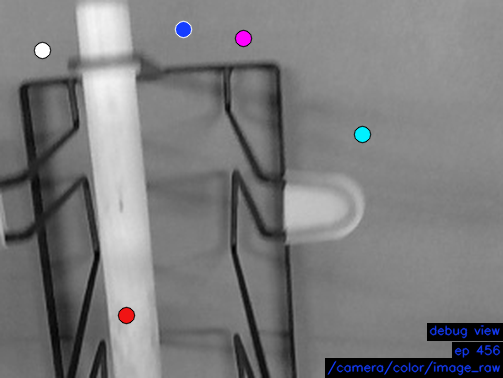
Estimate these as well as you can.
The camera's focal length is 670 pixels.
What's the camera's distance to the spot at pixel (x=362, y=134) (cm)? 35.2
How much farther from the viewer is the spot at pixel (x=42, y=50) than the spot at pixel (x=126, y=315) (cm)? 15.8
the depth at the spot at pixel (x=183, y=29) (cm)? 33.7
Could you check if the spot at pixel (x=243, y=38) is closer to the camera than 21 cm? No
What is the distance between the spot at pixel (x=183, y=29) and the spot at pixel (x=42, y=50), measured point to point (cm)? 7.2
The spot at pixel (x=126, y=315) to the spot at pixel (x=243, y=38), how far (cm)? 20.0
